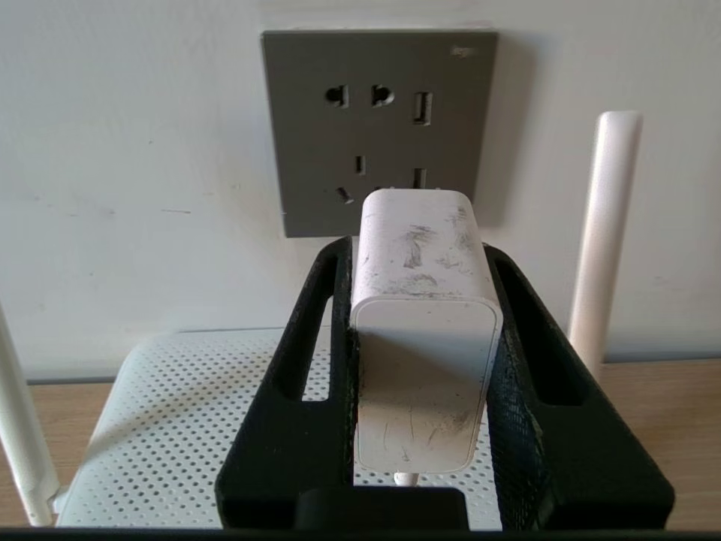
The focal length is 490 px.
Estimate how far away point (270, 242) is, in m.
0.24
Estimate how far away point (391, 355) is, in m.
0.10
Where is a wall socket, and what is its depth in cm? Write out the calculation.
Position in the image: (379, 92)
Edges: (273, 133), (482, 133)
Size in the image = 482 - 273 = 209 px
Real size ≈ 8.6 cm
Depth = focal length · real size / size in the image = 490 · 8.6 / 209 = 20.2 cm
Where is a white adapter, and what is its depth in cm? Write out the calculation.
Position in the image: (426, 310)
Edges: (356, 330), (500, 330)
Size in the image = 500 - 356 = 144 px
Real size ≈ 2.8 cm
Depth = focal length · real size / size in the image = 490 · 2.8 / 144 = 9.5 cm
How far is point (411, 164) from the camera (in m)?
0.21
